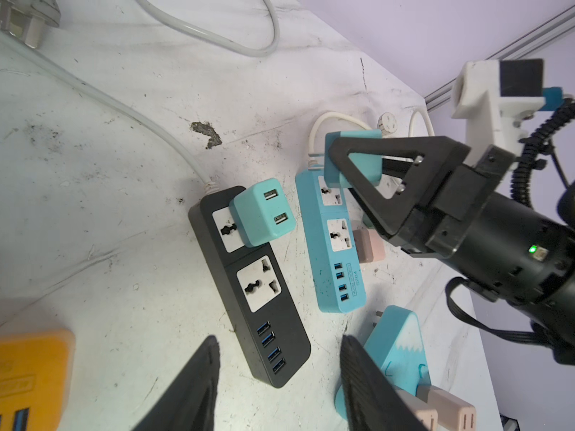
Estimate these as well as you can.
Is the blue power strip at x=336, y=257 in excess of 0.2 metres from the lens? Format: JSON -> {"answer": true}
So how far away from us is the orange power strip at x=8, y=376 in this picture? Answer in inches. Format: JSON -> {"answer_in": 4.6}
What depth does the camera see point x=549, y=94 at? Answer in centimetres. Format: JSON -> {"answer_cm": 16.9}
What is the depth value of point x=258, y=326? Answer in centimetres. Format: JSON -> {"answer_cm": 19.8}
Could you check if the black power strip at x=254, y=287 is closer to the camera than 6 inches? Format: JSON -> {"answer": false}
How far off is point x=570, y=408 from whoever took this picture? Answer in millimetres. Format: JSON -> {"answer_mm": 467}
